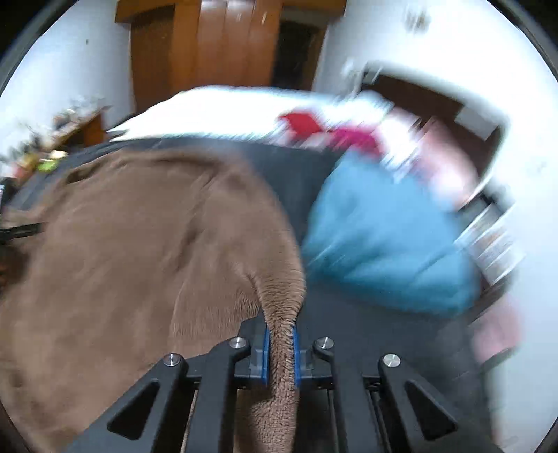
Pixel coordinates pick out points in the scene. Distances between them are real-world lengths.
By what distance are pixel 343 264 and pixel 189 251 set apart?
0.531 feet

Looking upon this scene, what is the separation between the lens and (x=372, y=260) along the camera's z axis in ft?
0.694

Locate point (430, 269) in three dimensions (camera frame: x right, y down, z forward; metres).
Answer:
(0.164, 0.027, 0.196)

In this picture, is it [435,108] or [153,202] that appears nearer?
[153,202]

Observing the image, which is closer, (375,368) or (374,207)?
(375,368)

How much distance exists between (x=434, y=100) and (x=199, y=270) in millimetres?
1700

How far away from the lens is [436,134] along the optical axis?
97.1 cm

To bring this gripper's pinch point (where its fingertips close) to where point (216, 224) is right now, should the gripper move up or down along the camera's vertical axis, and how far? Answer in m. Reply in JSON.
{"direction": "up", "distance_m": 0.059}

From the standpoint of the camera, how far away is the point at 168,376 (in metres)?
0.056

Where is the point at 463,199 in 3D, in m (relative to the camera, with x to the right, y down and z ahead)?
(0.892, -0.227, 0.759)

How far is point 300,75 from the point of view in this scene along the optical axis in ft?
10.464

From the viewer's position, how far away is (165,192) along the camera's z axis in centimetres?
26.8

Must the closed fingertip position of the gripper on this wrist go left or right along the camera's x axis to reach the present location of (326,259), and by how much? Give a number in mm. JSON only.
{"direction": "right", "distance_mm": 44}

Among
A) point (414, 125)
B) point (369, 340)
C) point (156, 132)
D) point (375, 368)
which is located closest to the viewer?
point (375, 368)

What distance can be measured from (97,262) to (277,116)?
46.22 inches

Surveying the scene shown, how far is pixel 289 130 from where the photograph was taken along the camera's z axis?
3.195 ft

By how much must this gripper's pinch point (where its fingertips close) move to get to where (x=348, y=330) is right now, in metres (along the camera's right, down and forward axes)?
(0.064, 0.047, 0.062)

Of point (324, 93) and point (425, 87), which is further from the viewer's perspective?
point (324, 93)

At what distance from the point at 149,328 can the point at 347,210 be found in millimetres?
235

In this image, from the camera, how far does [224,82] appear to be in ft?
7.957

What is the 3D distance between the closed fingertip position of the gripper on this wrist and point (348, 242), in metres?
0.112

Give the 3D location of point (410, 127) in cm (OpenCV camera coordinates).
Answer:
(94.8, -87.1, 119.9)

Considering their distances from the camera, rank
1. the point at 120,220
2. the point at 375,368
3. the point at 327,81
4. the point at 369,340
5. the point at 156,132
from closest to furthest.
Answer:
the point at 375,368 → the point at 369,340 → the point at 120,220 → the point at 156,132 → the point at 327,81

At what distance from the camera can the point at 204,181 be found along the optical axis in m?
0.283

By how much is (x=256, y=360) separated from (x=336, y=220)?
0.190m

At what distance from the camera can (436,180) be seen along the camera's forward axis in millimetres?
883

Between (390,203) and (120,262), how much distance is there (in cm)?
33.7
